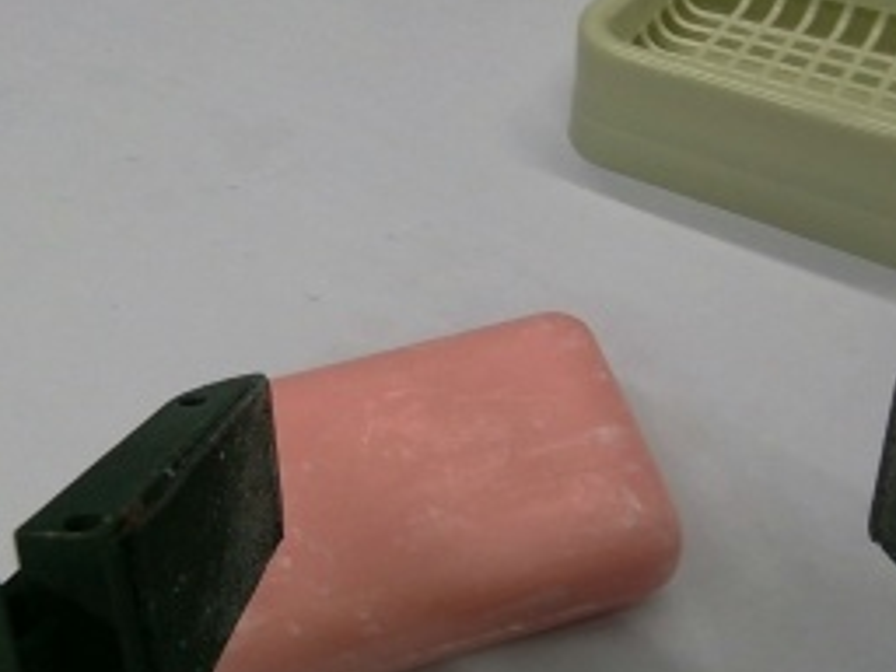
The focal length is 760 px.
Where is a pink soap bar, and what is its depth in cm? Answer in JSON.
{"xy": [481, 523], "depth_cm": 11.8}
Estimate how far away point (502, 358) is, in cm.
13.5
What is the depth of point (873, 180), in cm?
17.1
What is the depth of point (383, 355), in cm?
13.9
